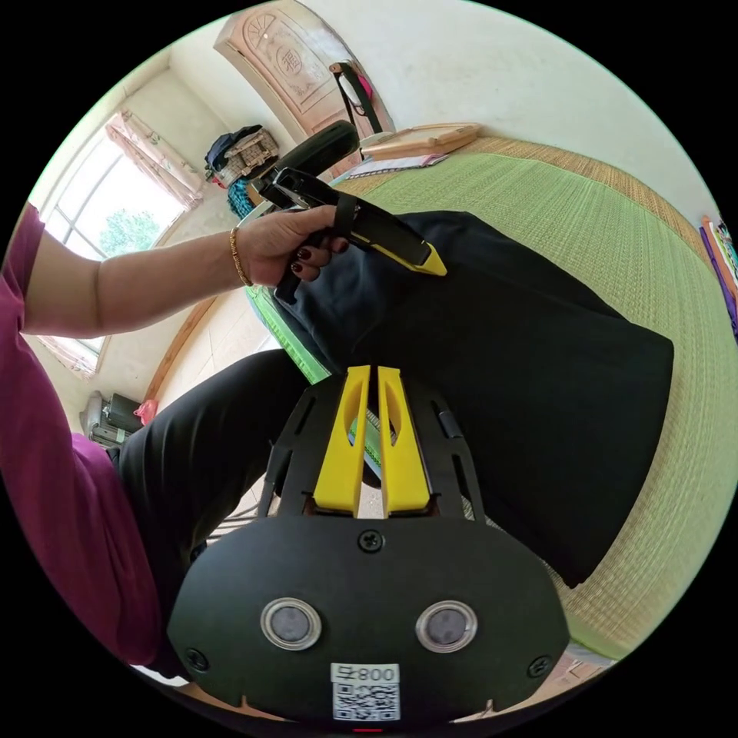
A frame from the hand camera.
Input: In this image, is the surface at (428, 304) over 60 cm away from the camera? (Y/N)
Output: N
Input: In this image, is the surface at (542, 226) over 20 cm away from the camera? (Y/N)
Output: Y
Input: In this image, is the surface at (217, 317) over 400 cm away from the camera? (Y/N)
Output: N
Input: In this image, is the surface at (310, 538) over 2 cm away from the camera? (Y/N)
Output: Y
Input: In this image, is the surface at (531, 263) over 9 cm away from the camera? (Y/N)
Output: Y
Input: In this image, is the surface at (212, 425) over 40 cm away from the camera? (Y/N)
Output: N
